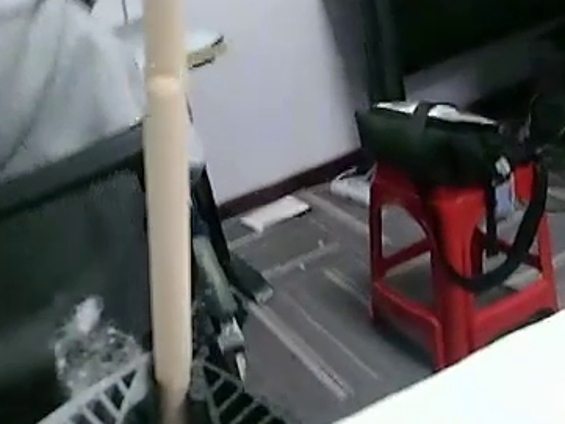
Could you tell me how far apart the spot at pixel (379, 0) and the red stool located at (462, 233) really are? (in feet) 3.5 ft
Roughly how far is the spot at pixel (365, 346) from the spot at pixel (349, 91) in the actual scene? (in feet) 3.6 ft
From where this photo was taken, how far away is the red stool located at (462, 233)? (in feet) 4.7 ft
Is the spot at pixel (25, 197) more than 4 ft from where the picture was taken? (yes/no) no
